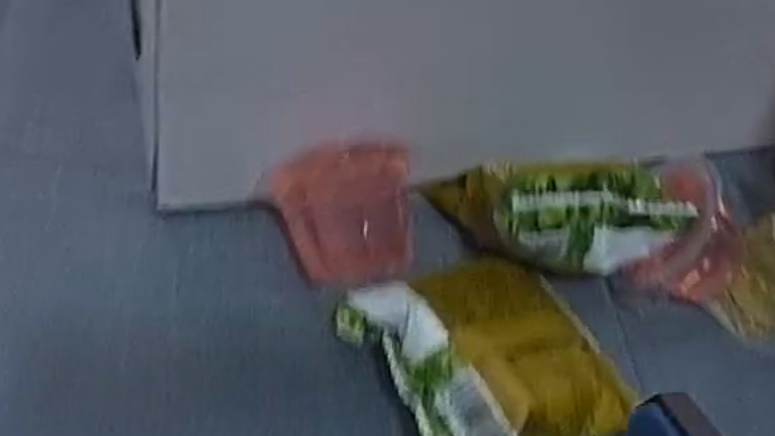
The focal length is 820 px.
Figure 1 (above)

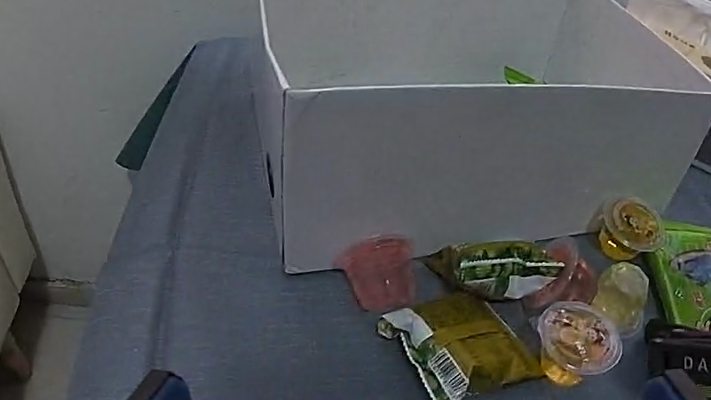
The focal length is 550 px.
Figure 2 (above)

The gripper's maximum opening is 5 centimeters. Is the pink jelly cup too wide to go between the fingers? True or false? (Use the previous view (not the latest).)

False.

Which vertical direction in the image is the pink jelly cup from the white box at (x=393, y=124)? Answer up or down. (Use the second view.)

down

